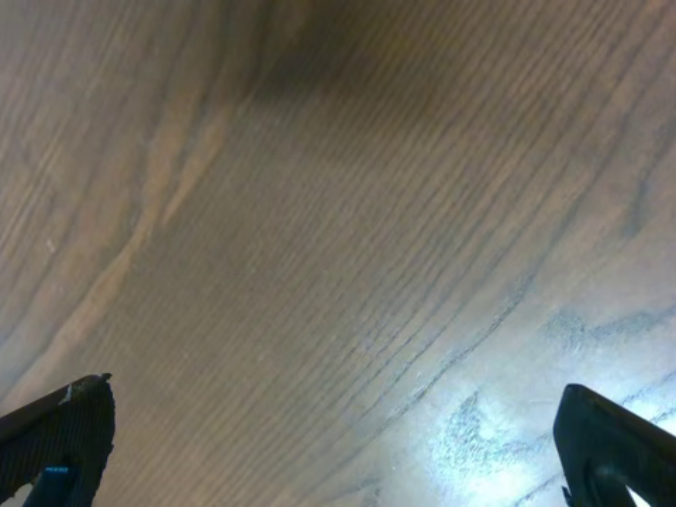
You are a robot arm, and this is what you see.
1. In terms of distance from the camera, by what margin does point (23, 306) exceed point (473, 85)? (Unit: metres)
Around 0.082 meters deeper.
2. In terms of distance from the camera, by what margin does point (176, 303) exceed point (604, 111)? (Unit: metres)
Around 0.065 meters deeper.
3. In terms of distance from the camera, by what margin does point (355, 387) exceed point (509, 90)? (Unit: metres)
Around 0.037 meters deeper.
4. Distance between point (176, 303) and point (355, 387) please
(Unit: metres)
Roughly 0.112 meters in a straight line.
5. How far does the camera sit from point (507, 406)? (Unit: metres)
Point (507, 406) sits about 0.222 meters away.
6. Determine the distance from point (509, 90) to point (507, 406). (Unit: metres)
Roughly 0.147 meters.
